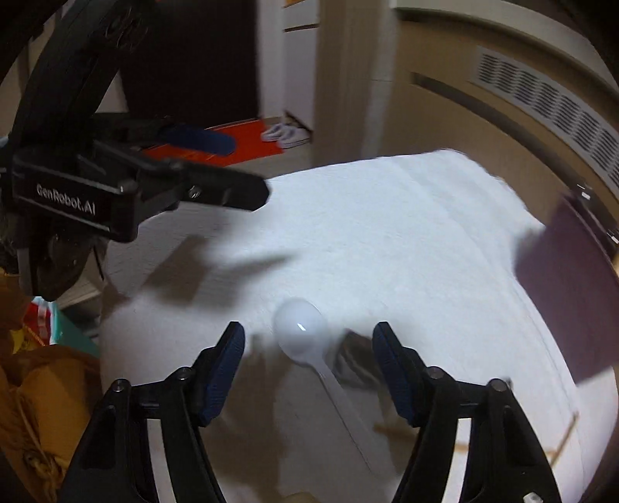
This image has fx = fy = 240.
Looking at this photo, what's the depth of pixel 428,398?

2.5 in

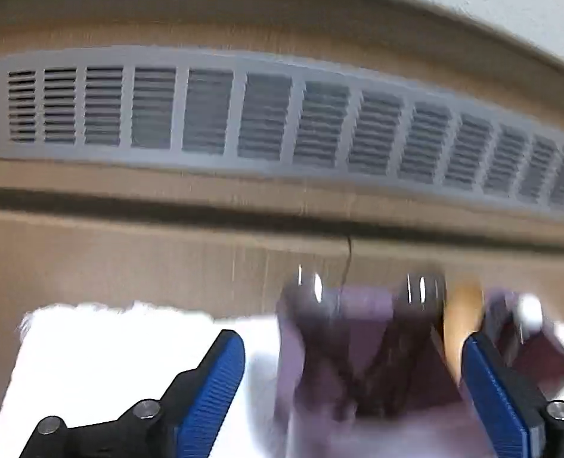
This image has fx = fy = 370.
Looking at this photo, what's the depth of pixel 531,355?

7.9 in

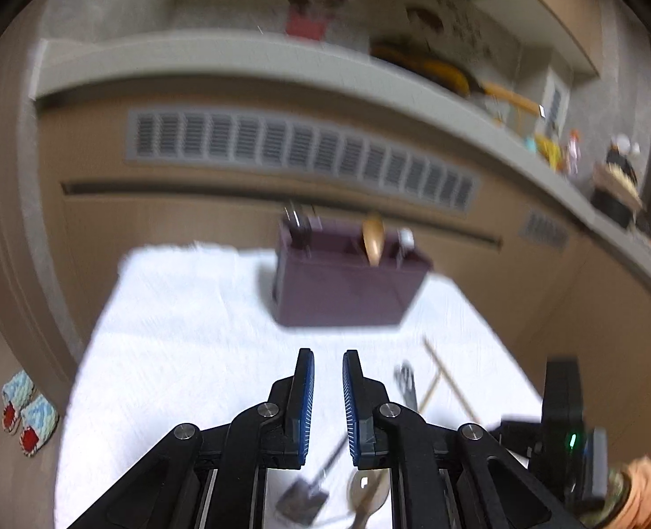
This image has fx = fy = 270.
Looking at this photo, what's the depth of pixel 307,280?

11.0 in

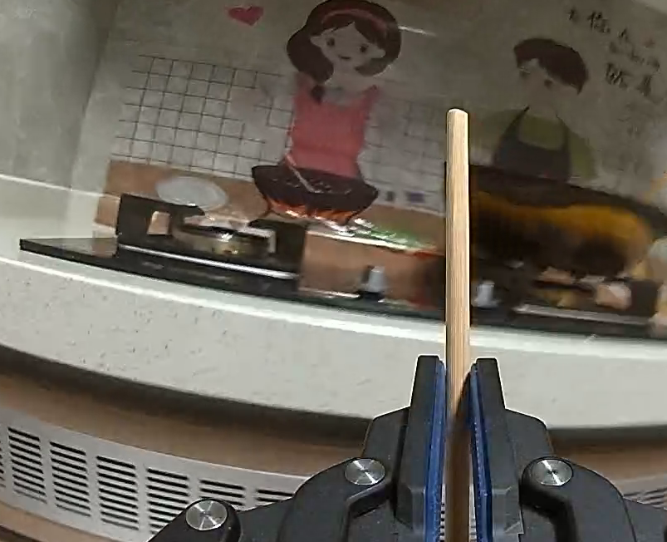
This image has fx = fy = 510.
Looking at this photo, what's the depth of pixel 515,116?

33.9 in

